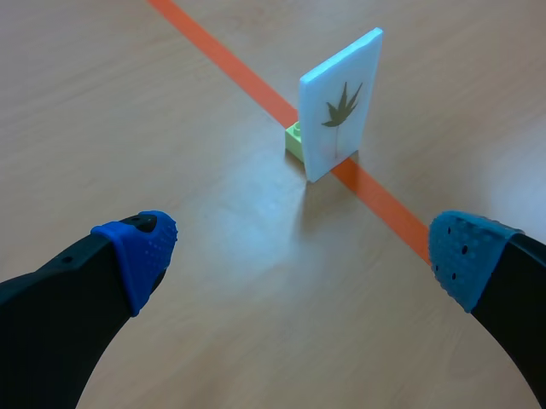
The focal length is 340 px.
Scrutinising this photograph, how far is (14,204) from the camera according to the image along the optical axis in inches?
8.89

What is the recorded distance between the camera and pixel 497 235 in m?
0.082

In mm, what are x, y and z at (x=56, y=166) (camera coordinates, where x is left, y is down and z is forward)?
(158, -32, 239)

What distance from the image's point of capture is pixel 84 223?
8.64 inches

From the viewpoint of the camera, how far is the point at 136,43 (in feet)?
0.975

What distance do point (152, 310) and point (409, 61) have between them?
0.914 ft

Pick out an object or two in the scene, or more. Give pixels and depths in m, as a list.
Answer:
- card [340, 107]: 0.190 m

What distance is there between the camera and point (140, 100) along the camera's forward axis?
10.52 inches

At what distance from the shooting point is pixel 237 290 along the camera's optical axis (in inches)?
7.84

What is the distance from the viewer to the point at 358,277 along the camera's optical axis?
202 millimetres

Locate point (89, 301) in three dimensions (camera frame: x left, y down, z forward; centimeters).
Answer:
(4.4, 2.1, 7.8)

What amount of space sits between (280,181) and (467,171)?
0.433ft

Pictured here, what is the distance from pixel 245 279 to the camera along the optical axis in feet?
0.663

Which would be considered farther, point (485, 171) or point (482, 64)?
point (482, 64)

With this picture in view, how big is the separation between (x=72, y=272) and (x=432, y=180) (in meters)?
0.224

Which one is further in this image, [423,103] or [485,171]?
[423,103]

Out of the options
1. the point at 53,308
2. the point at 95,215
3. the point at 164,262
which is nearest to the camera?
the point at 53,308

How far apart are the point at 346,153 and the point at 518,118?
0.143 m
